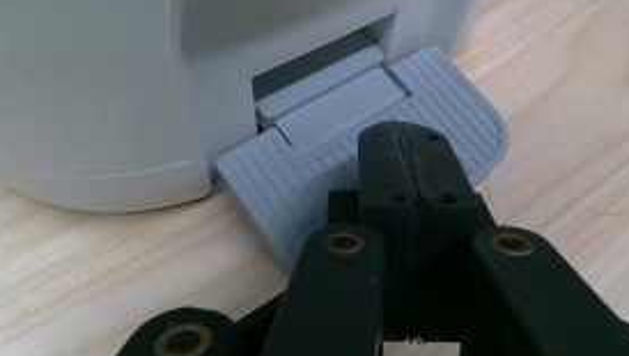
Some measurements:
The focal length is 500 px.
For this image, is the camera closer to pixel (207, 145) or not, when compared with pixel (136, 24)?
(1) Yes
(2) No
=> (2) No
For this image, is the camera closer to pixel (375, 159) or not, when compared with pixel (581, 240)?
(1) Yes
(2) No
=> (1) Yes
For this image, is the camera closer to pixel (451, 10) or not, when compared with pixel (409, 313)?
(1) Yes
(2) No
=> (2) No
